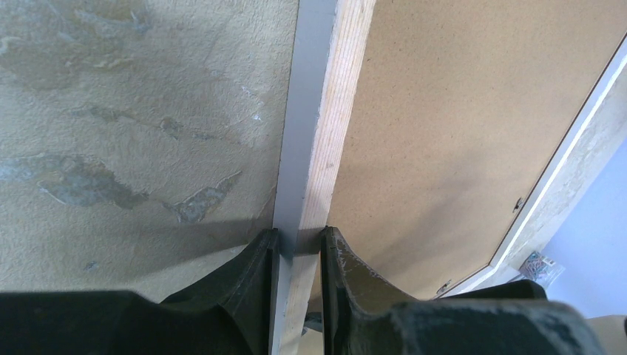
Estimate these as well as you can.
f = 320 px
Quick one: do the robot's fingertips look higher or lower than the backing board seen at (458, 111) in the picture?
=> lower
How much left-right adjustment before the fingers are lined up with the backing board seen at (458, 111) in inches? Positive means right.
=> +3.5
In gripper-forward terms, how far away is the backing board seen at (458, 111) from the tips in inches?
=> 2.8
